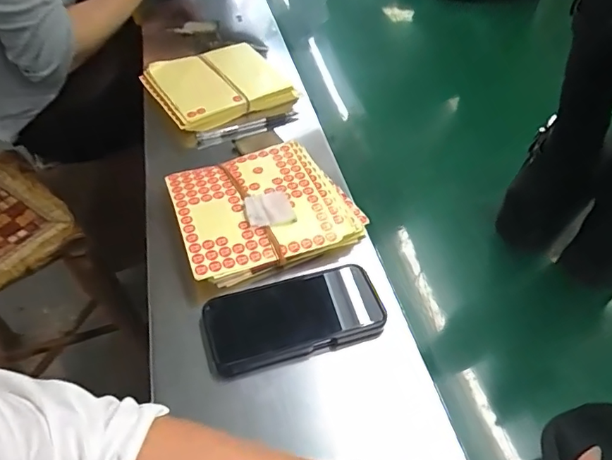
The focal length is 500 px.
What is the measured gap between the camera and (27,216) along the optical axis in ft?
3.08

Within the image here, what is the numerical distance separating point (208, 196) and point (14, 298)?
108.7 cm

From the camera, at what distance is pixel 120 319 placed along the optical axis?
1099mm

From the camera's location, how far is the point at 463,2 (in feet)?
3.94

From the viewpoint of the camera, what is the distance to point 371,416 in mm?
511

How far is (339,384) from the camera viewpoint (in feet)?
1.62

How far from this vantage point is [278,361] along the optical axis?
1.503 feet

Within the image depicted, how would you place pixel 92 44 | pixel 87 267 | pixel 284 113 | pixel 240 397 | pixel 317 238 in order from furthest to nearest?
pixel 87 267 → pixel 92 44 → pixel 284 113 → pixel 317 238 → pixel 240 397

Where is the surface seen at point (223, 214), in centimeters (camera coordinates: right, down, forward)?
(-9.1, -1.8, 55.4)

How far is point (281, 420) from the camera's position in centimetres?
43.5

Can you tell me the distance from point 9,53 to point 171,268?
39.5 cm

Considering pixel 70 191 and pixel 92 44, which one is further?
pixel 70 191

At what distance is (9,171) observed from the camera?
101.0cm

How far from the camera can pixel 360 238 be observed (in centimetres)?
56.6

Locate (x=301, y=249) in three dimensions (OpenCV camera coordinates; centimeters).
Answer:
(-0.5, 2.1, 53.2)

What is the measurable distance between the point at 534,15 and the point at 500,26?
0.08 m

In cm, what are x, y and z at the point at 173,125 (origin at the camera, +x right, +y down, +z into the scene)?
(-18.6, -14.7, 70.5)

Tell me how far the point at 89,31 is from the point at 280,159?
46.9cm

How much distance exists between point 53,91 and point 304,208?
54.6cm

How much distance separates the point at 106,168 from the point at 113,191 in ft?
0.19

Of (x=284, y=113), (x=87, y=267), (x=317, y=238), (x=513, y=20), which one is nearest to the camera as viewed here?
(x=317, y=238)

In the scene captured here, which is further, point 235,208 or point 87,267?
point 87,267

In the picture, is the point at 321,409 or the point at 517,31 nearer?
the point at 321,409
